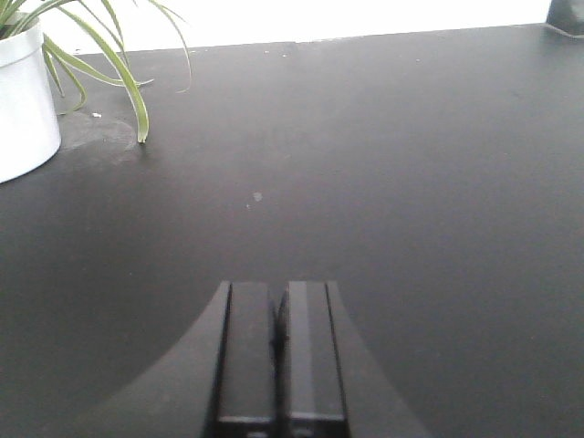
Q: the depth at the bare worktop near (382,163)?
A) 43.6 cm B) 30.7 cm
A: A)
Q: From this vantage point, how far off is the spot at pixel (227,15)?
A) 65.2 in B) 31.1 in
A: B)
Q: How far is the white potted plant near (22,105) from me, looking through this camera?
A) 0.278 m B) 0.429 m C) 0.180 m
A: B)
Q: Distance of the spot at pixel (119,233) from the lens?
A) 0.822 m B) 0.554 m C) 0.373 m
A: C)
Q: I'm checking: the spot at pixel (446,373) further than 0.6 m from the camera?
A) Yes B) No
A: B)
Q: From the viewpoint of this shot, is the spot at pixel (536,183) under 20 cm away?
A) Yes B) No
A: B)
